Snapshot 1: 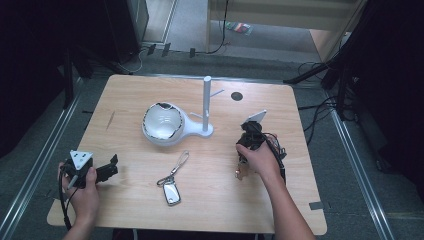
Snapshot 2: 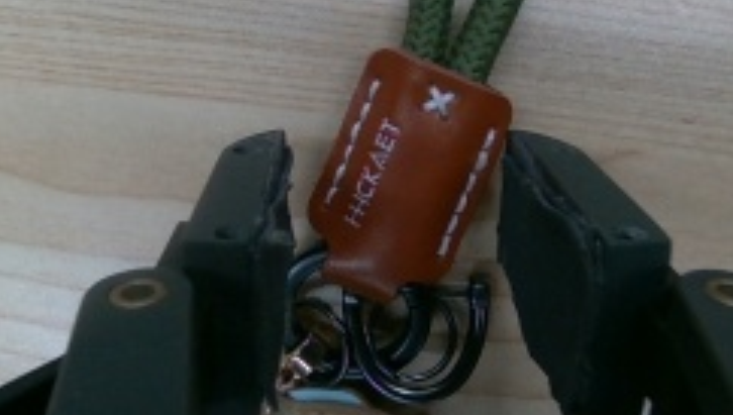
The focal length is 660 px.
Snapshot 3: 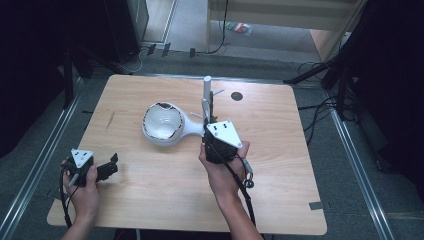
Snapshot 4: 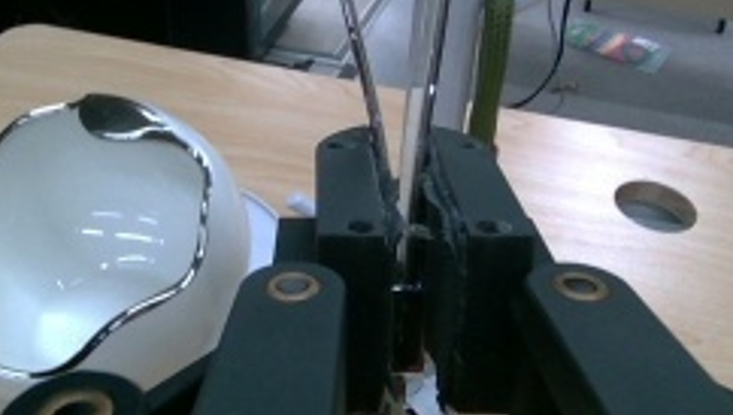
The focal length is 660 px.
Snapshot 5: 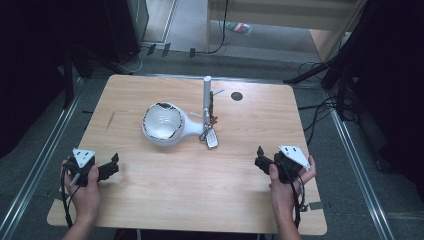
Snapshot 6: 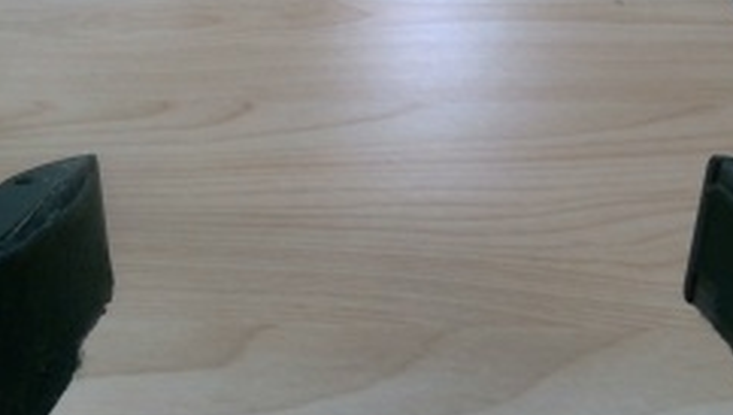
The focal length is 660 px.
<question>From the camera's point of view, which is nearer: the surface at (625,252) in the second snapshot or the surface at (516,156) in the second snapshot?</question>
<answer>The surface at (625,252) in the second snapshot</answer>
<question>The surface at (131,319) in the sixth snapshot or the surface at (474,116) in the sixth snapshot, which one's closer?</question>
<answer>The surface at (131,319) in the sixth snapshot</answer>
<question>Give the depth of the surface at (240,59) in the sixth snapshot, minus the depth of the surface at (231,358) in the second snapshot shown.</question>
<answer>19.9 centimeters</answer>
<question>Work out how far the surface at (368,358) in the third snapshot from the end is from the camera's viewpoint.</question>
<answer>8.6 centimeters</answer>
